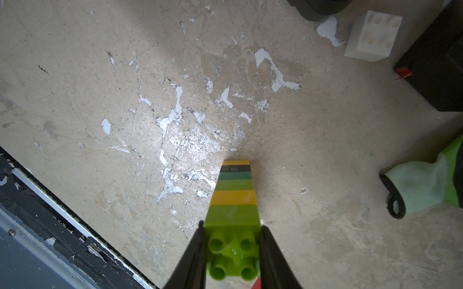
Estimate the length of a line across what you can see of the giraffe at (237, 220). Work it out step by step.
Real size ~ 3.1 cm
Opposite edges: (205, 220), (259, 220)
Apparent size = 259 - 205 = 54 px
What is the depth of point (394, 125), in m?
0.183
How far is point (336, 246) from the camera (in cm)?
21.6
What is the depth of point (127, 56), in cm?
18.4
